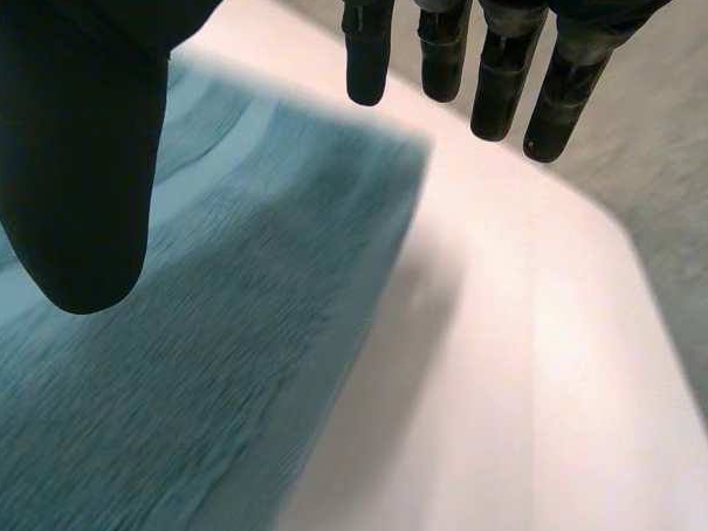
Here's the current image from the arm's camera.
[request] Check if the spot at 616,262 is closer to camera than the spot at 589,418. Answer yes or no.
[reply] no
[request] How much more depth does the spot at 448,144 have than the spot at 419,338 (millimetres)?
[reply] 232
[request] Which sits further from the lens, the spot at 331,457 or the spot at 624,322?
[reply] spot at 624,322
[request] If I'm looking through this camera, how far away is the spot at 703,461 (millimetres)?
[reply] 253
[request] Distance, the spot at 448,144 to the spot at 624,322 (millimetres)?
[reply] 216
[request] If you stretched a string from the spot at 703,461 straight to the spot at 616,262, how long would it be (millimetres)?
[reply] 195
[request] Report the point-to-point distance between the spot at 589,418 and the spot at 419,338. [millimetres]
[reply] 98
